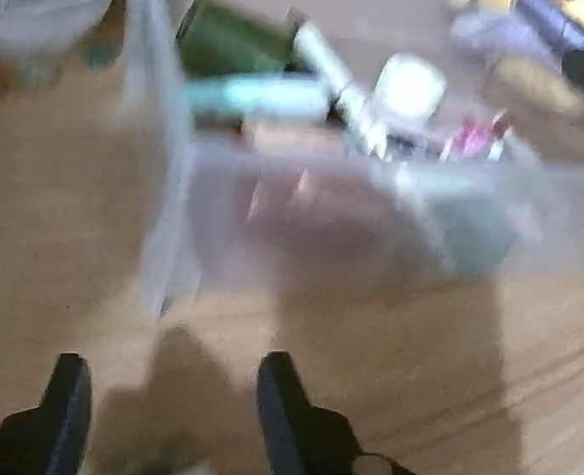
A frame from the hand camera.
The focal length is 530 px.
> I need the actual distance from the spot at pixel [509, 374] to the spot at pixel [454, 412], not the on-screen one. Use millimetres. Return JSON.
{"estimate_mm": 39}
> Pick the nearer of the spot at pixel [368, 441] and the spot at pixel [347, 445]. Return JSON.
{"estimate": "spot at pixel [347, 445]"}
> Please determine how far apart the spot at pixel [368, 441] and the spot at pixel [164, 371] are. Use millimetres. Return JSON.
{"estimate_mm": 75}
> What's the spatial distance between the spot at pixel [304, 229] and the spot at pixel [347, 445] (millimetres)? Return JSON.
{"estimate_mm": 88}
> Say which is nearer to the lens: the spot at pixel [509, 374] or the spot at pixel [164, 371]. Return JSON.
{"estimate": "spot at pixel [164, 371]"}
> distance camera the spot at pixel [304, 229]
Use millimetres. Return JSON.
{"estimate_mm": 168}
> How far does the camera sit from the spot at pixel [454, 412] (millimetres)? Return JSON.
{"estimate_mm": 191}
